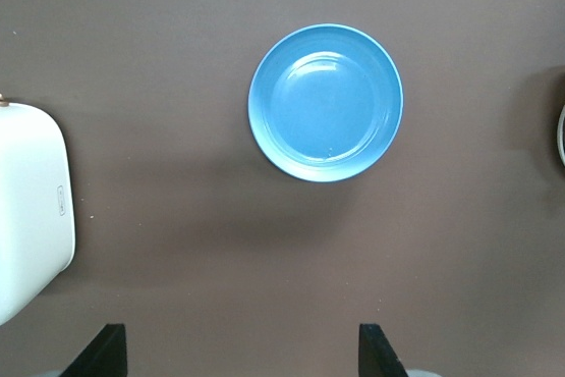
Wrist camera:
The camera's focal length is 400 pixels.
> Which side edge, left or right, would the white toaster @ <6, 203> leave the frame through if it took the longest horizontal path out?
right
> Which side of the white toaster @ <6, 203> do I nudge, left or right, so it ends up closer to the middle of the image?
left
